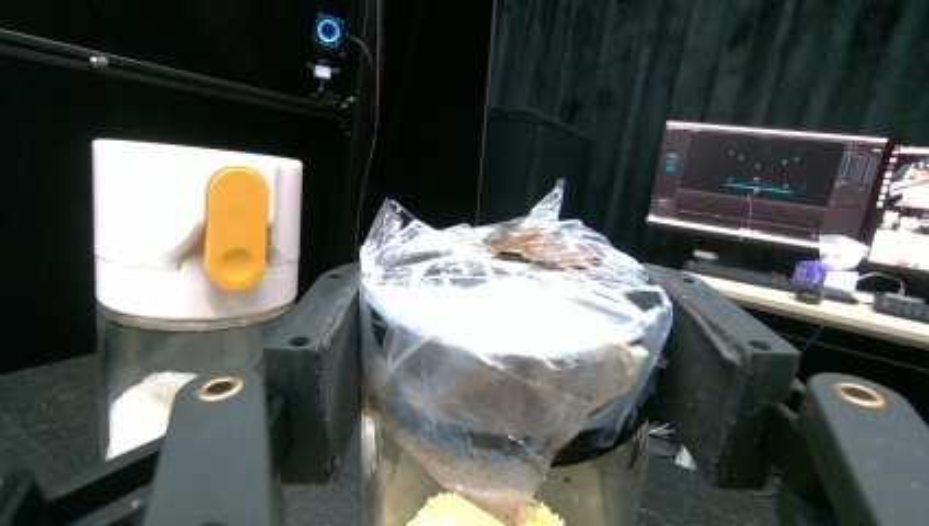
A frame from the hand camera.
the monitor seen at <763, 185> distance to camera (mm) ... 1484
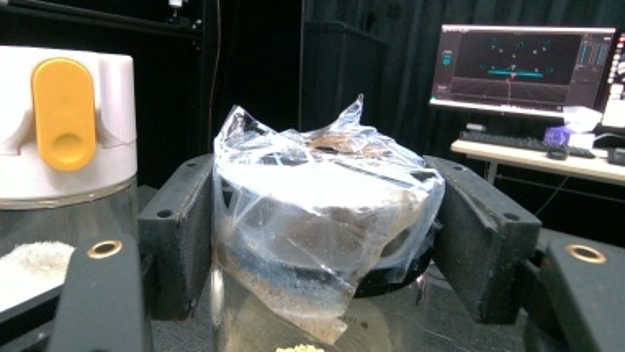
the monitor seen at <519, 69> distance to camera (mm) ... 1439
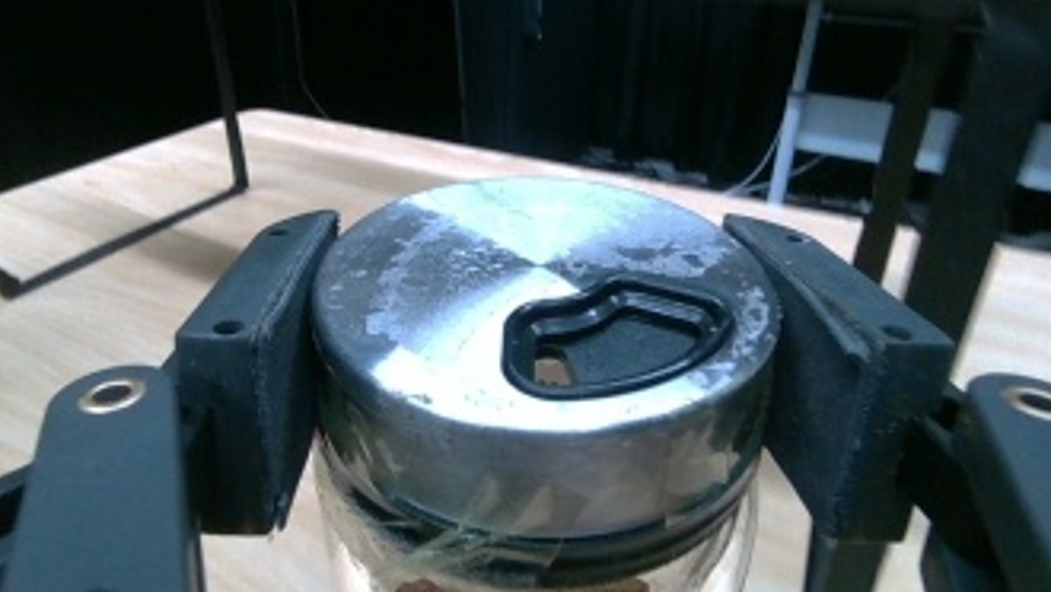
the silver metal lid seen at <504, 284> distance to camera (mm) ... 82
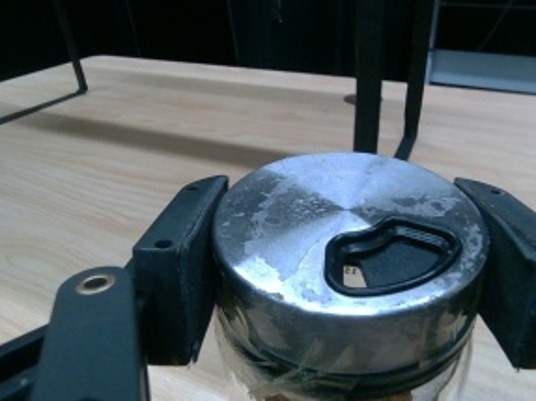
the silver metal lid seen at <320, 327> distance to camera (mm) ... 64
